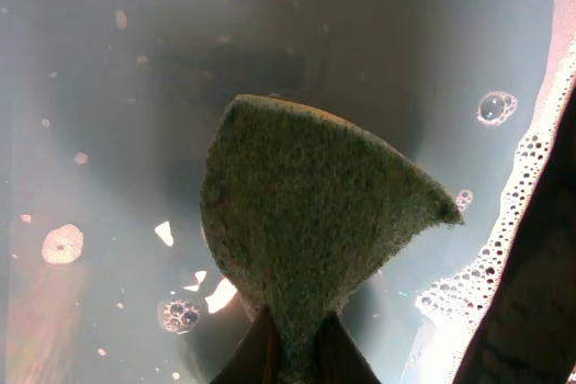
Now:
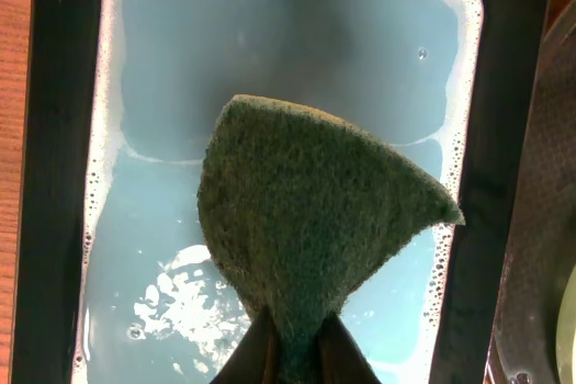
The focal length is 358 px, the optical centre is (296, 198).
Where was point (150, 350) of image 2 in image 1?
[68, 367]
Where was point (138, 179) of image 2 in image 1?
[35, 122]
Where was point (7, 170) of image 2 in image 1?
out of view
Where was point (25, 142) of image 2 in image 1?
out of view
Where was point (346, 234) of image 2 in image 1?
moved
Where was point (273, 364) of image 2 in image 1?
on the gripper
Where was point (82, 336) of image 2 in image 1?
out of view
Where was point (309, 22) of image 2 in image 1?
out of view
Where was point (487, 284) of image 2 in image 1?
[558, 333]
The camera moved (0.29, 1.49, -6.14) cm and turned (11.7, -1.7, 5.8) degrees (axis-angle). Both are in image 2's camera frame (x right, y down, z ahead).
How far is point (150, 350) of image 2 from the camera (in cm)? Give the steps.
Same point in image 1: (68, 367)
Lens distortion: small
Without the rotation = (68, 367) rotated by (-11.7, 1.7, -5.8) degrees = (77, 489)
Shift in y = 489 - 350 = 139 px
Pixels from centre = 489 - 198 = 291 px
Depth = (focal length * move down - pixels from centre * move ahead) / shift = (358 * 1.49 - 291 * (-6.14)) / 139 = (533.42 - (-1786.74)) / 139 = 2320.16 / 139 = 16.7 cm
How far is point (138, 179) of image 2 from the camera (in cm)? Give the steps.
Same point in image 1: (35, 122)
Lens distortion: small
Without the rotation = (35, 122) rotated by (-11.7, 1.7, -5.8) degrees = (52, 222)
Shift in x = 52 - 138 = -86 px
Pixels from centre = 52 - 296 = -244 px
Depth = (focal length * move right - pixels from centre * move ahead) / shift = (358 * 0.29 - (-244) * (-6.14)) / (-86) = (103.82 - 1498.16) / (-86) = -1394.34 / (-86) = 16.2 cm
